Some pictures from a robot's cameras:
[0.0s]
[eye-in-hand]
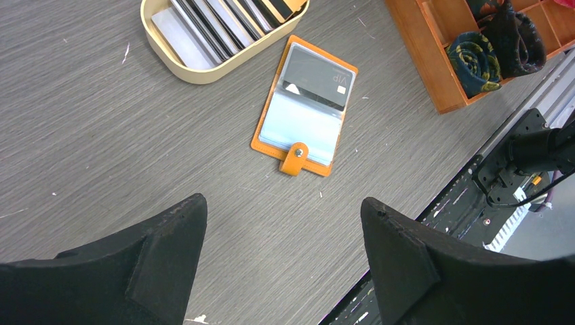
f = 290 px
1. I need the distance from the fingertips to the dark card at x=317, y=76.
Right now, the dark card at x=317, y=76 is 0.255 metres from the gripper tips.
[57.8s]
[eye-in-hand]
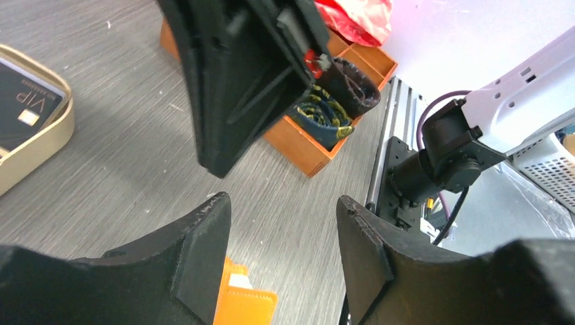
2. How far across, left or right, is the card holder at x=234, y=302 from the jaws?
For the fingers to line up with the card holder at x=234, y=302, the hand should shift 0.035 metres left.
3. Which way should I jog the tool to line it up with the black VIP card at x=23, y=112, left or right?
For alignment with the black VIP card at x=23, y=112, the direction of travel is left.
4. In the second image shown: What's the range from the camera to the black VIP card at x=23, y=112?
The camera sees the black VIP card at x=23, y=112 at a depth of 0.217 metres.
